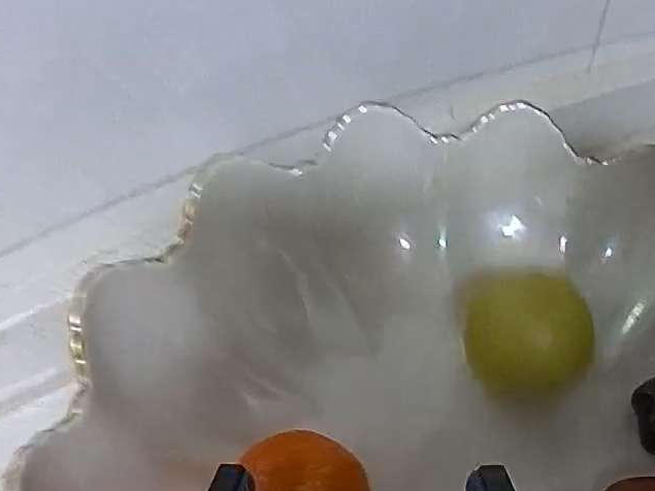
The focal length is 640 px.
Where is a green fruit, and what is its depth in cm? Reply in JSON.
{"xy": [530, 334], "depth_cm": 21.4}
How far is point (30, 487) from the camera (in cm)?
14.8
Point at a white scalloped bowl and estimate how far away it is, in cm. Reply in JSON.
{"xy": [306, 293], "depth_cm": 23.7}
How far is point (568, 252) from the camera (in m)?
0.250
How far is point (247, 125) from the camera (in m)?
0.226
